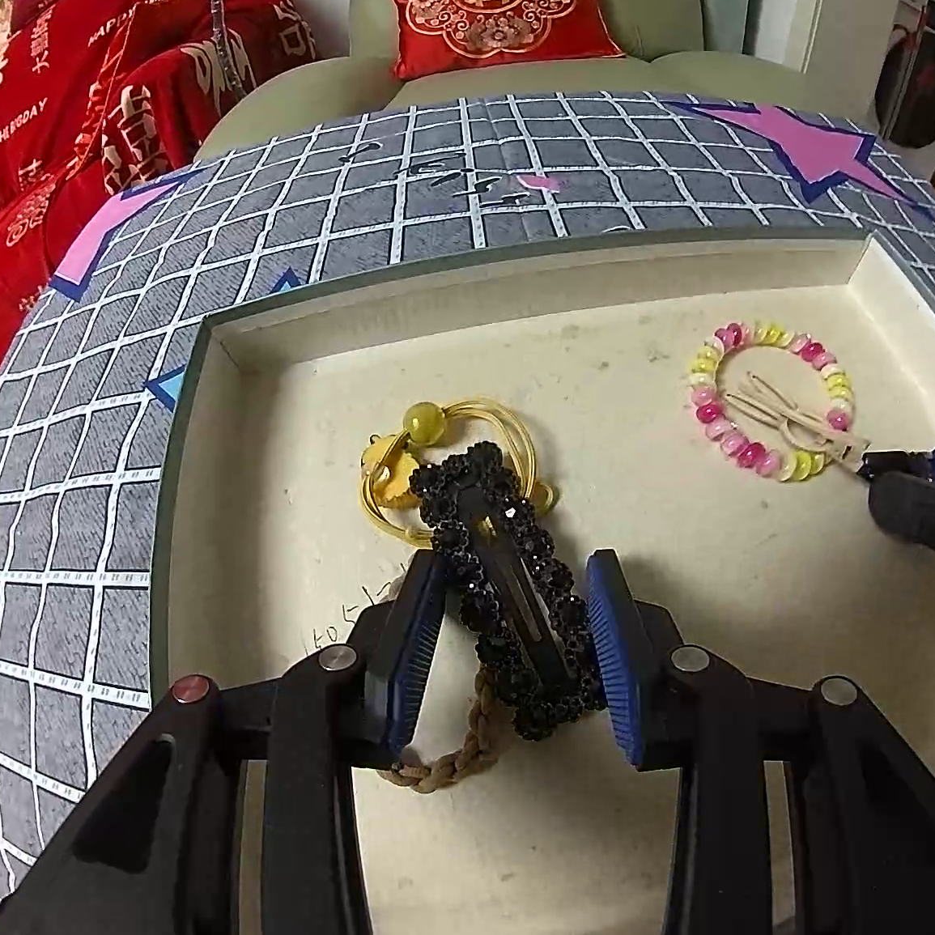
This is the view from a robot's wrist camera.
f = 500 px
Width-wise, the black beaded hair clip comes in at 2.9 cm.
Depth comparison of the shallow cream tray and the black beaded hair clip: the farther is the shallow cream tray.
Measured in 3D, the distance from the shallow cream tray at [581, 333] to the red cushion at [464, 19] is 83.5 cm.
